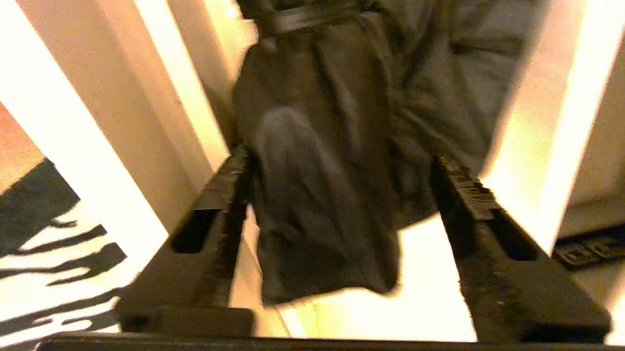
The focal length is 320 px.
How far from the camera would you say point column 86, row 321 is?
Options: 24.4 centimeters | 13.7 centimeters | 77.7 centimeters | 43.5 centimeters
Answer: 77.7 centimeters
Does point column 35, row 309 or point column 103, row 245 sit farther from the camera?
Options: point column 103, row 245 | point column 35, row 309
Answer: point column 35, row 309
quick check: point column 57, row 309 or point column 106, row 246 closer to cam?
Options: point column 57, row 309 | point column 106, row 246
Answer: point column 106, row 246
Give me the depth of point column 127, row 270.
Options: 32.6 centimeters | 69.9 centimeters
Answer: 69.9 centimeters
Say how far point column 86, row 321 is from point column 106, row 246.
Options: 48.3 centimeters | 17.3 centimeters | 28.9 centimeters
Answer: 28.9 centimeters
